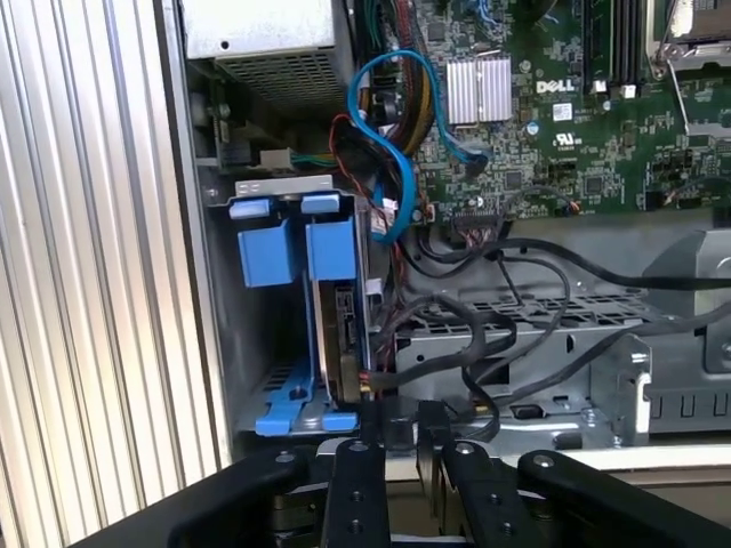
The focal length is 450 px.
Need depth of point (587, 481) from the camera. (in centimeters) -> 9.5 cm
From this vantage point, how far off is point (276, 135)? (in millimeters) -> 282 mm
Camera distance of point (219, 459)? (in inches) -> 8.4 in
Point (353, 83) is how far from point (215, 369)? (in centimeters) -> 15.9 cm
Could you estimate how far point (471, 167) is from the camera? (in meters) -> 0.323 m
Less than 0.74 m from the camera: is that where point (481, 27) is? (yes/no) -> Yes
